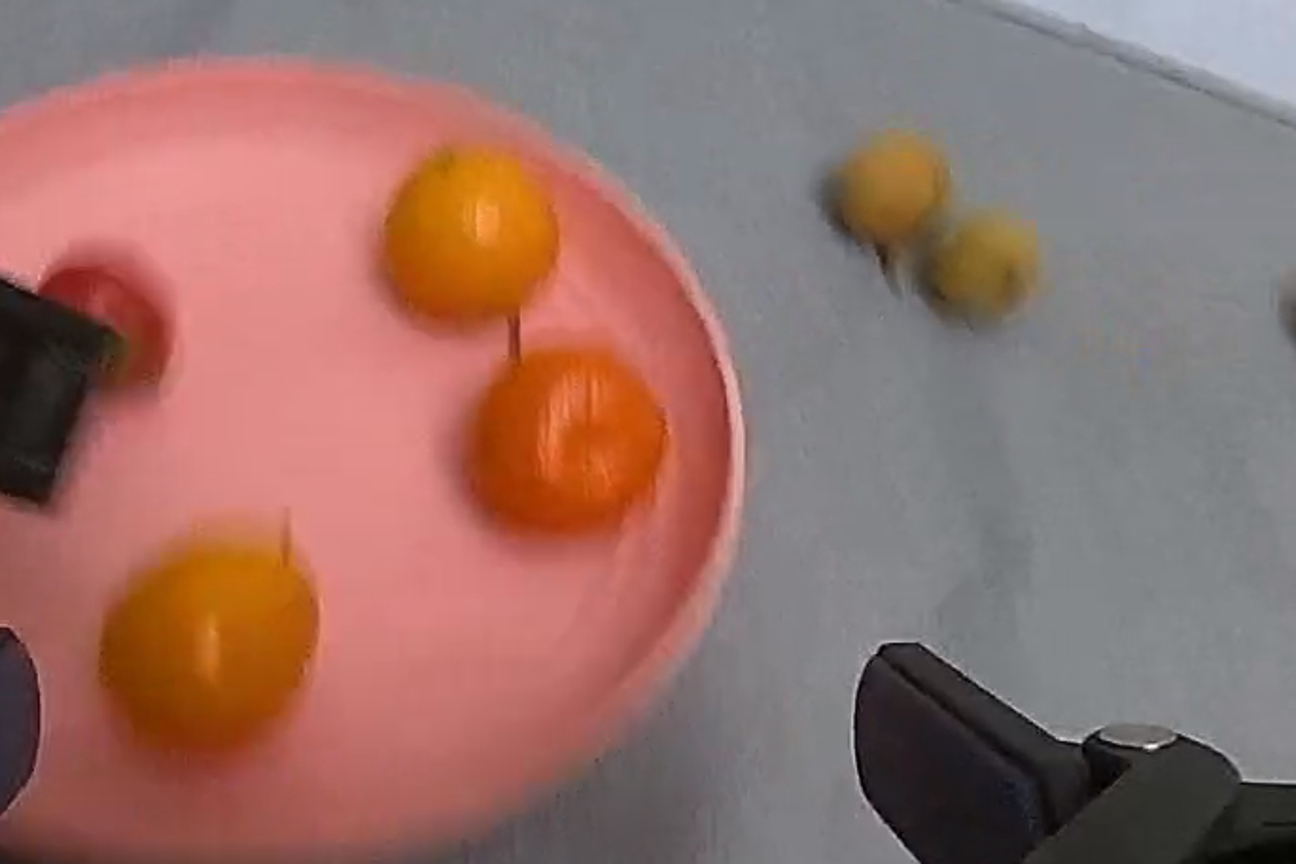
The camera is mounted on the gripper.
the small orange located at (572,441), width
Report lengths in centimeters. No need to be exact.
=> 4 centimeters
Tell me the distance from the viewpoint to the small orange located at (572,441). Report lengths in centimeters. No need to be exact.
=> 27 centimeters
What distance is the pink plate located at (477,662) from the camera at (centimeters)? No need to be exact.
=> 26 centimeters
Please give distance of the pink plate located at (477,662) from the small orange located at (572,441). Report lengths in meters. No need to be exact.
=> 0.04 meters
